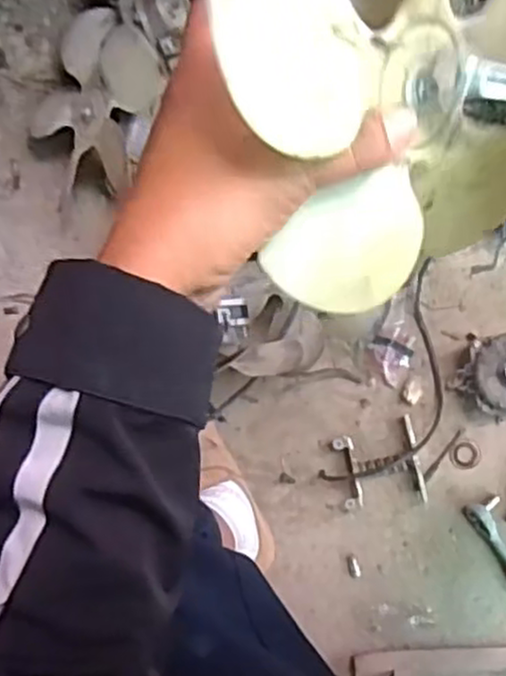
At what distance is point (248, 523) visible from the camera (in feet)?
2.269

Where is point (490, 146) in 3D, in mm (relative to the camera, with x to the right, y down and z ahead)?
(111, -86, 341)

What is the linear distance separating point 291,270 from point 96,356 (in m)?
0.095

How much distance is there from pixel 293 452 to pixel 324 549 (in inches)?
4.44

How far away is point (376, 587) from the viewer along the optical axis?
749 millimetres

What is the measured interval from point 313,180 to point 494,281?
0.528 meters

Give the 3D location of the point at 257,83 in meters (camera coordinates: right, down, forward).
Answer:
(0.004, -0.083, 0.268)

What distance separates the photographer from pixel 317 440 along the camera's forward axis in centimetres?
77.9

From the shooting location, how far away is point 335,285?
0.329m

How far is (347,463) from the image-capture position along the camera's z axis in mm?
760

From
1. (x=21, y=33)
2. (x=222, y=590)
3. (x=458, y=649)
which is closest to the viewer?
(x=222, y=590)

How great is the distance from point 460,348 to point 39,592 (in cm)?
59.2

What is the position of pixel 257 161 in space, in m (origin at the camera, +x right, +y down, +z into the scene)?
(0.004, -0.063, 0.288)

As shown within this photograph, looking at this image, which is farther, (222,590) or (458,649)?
(458,649)

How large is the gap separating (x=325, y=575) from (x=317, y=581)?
1.2 cm

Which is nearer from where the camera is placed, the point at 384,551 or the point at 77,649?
the point at 77,649

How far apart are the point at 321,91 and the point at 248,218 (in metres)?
0.052

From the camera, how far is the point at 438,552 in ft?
2.461

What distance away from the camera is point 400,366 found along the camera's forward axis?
77.3 centimetres

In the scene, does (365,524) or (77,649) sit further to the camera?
(365,524)

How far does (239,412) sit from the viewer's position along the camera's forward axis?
2.586ft

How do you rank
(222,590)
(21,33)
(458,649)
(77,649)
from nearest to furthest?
1. (77,649)
2. (222,590)
3. (458,649)
4. (21,33)

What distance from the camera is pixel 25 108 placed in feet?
2.761
